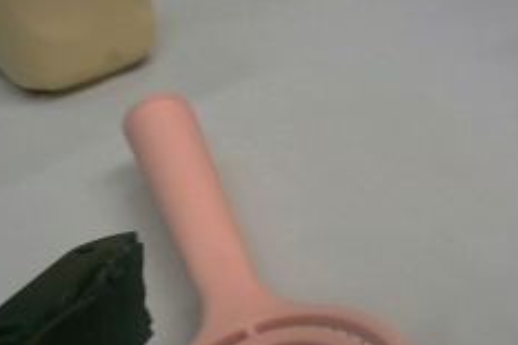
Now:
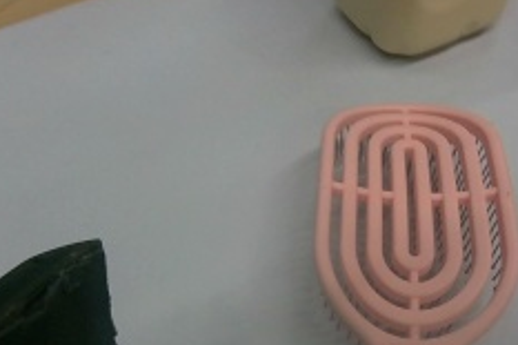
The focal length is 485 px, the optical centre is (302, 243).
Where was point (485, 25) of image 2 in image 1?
[139, 58]
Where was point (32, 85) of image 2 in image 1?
out of view
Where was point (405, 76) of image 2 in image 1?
[50, 111]
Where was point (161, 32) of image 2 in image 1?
out of view
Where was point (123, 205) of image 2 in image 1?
out of view
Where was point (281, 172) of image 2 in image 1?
out of view
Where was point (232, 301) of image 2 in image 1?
out of view
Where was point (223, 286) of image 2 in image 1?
out of view
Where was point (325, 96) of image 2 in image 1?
out of view
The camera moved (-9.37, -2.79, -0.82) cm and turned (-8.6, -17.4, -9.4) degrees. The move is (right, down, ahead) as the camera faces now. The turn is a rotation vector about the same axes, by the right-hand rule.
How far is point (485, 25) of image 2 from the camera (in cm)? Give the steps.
Same point in image 1: (139, 58)
Lens distortion: small
Without the rotation = (139, 58) rotated by (8.6, 17.4, 9.4) degrees = (324, -34)
Parallax in x = 324 - 485 = -161 px
Pixels from centre = 324 - 302 = 22 px
Depth = (focal length * move right - pixels from centre * move ahead) / parallax = (485 * (-9.37) - 22 * (-0.82)) / (-161) = (-4544.45 - (-18.04)) / (-161) = -4526.41 / (-161) = 28.1 cm
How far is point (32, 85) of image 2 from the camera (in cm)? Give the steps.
Same point in image 1: out of view, so can't triangulate
Depth ~ 29.3 cm
